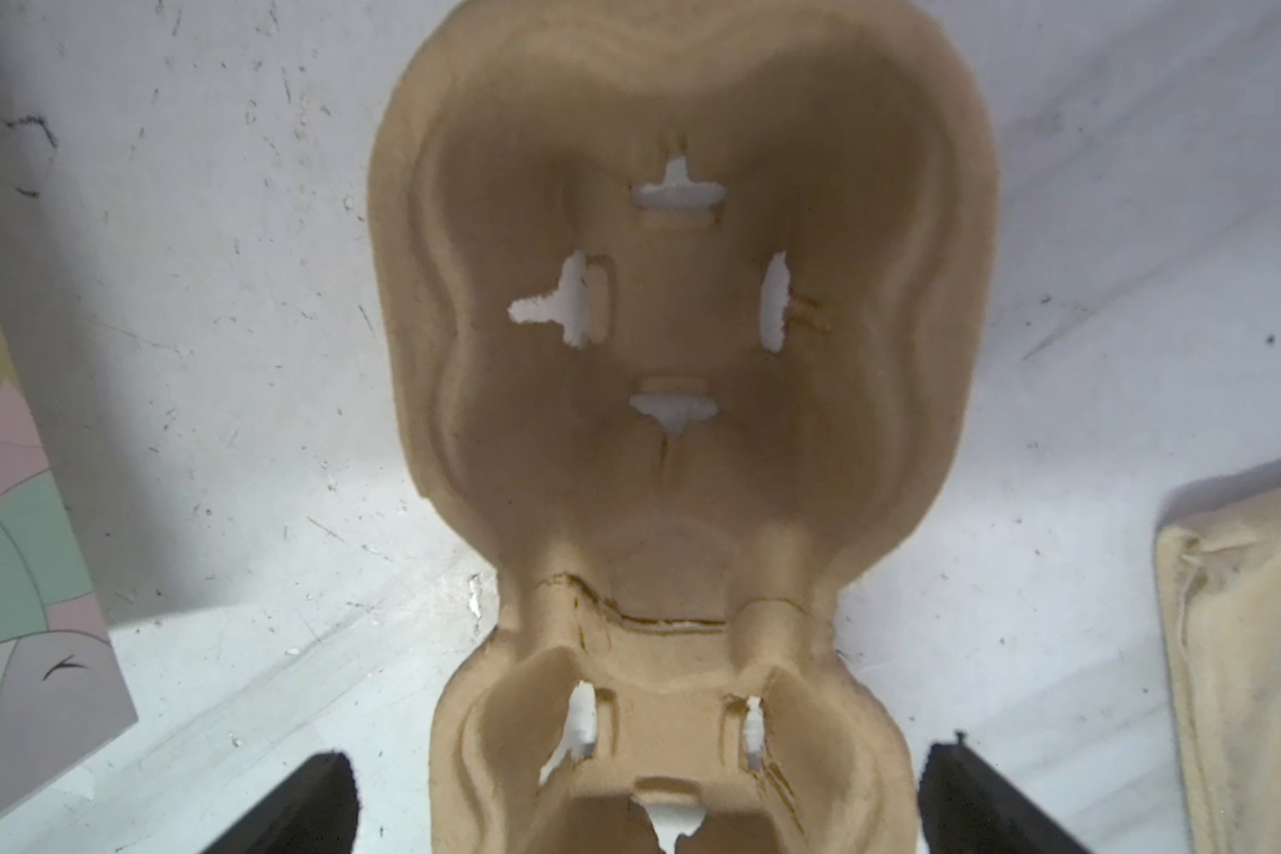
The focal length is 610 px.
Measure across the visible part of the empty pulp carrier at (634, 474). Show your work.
Actual size ≈ 10.1 cm
Endpoints: (411, 474), (946, 474)
Apparent size = 946 - 411 = 535 px
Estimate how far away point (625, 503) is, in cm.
12.7
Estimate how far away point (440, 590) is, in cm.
17.7
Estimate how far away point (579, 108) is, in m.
0.11
